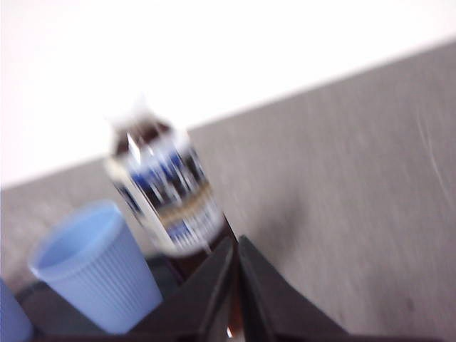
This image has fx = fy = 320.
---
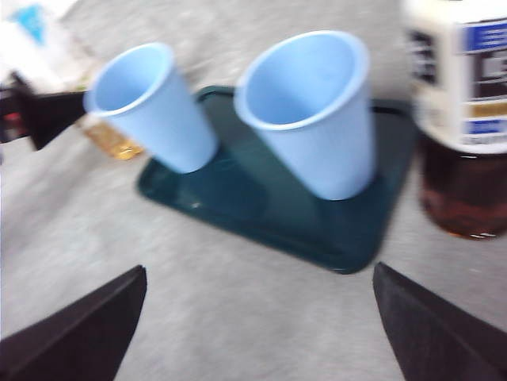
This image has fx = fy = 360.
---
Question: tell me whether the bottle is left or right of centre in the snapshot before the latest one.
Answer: left

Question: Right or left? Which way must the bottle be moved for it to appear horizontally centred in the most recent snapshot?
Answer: left

